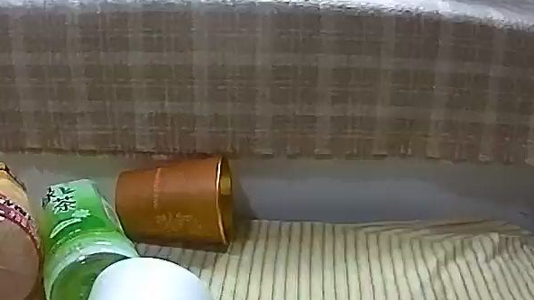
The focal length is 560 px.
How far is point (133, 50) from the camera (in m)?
0.422
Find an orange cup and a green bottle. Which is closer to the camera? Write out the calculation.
Orange cup: at (180, 201), depth ≈ 41.9 cm
Green bottle: at (80, 233), depth ≈ 34.1 cm
Compare the depths: 34.1 < 41.9
Closer: green bottle
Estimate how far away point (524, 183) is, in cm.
45.8
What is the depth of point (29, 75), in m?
0.435
